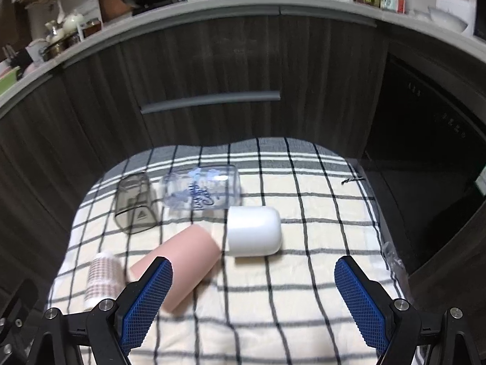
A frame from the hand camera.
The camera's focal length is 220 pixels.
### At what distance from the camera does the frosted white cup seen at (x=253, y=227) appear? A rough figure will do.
That's 26 cm.

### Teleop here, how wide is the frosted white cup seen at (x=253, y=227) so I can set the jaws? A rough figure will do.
7 cm

